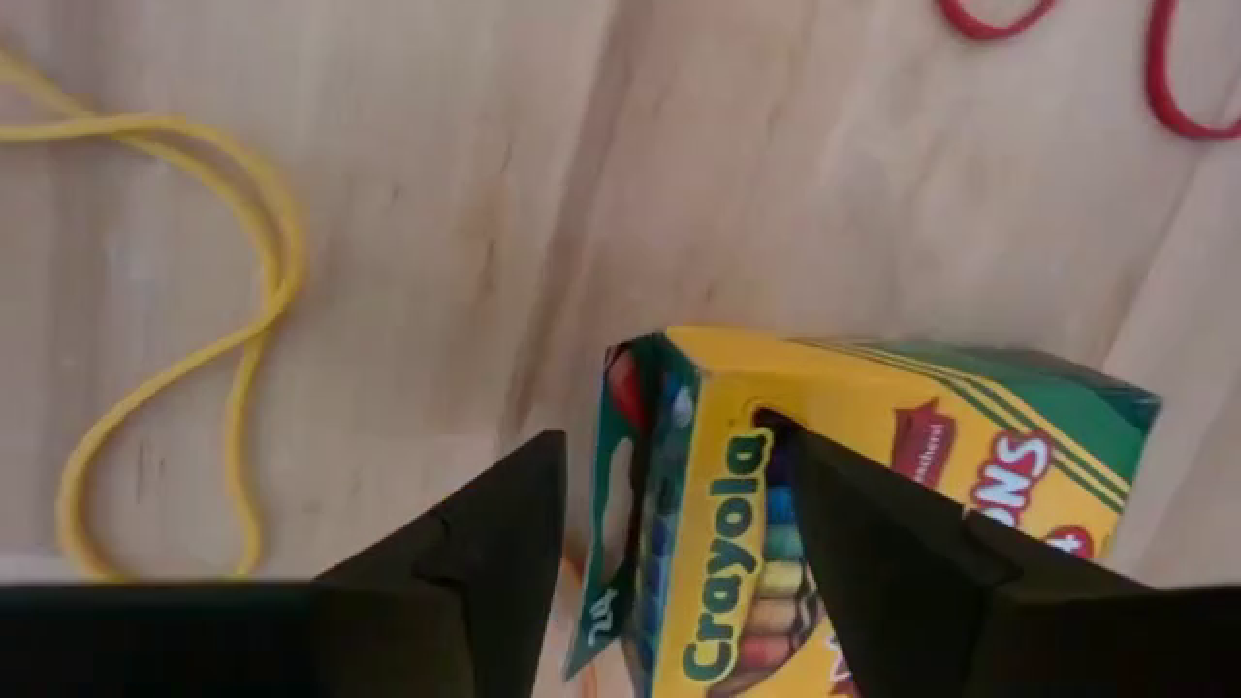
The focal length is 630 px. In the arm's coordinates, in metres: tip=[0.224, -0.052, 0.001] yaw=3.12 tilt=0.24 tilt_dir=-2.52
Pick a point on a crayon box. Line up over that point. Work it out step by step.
Crayon box: pixel (1015, 429)
Spot straight below the gripper: (683, 464)
Offset right in the image ≈ 0.061 m
Offset up in the image ≈ 0.004 m
Image right, in the arm's axes = (cos(yaw), sin(yaw)) = (cos(3.12), sin(3.12)) = (-1.000, 0.022)
Image up, in the arm's axes = (-sin(yaw), cos(yaw)) = (-0.022, -1.000)
Move = offset right · image right + offset up · image up = 0.061 · (-1.000, 0.022) + 0.004 · (-0.022, -1.000) = (-0.061, -0.003) m
Goal = tip + move = (0.224, -0.052) + (-0.061, -0.003) = (0.163, -0.055) m
Length of the move = √((-0.061)² + (-0.003)²) = 0.061 m
Lined up before moving (within 0.02 m)? 0.061 ≥ 0.02, so no
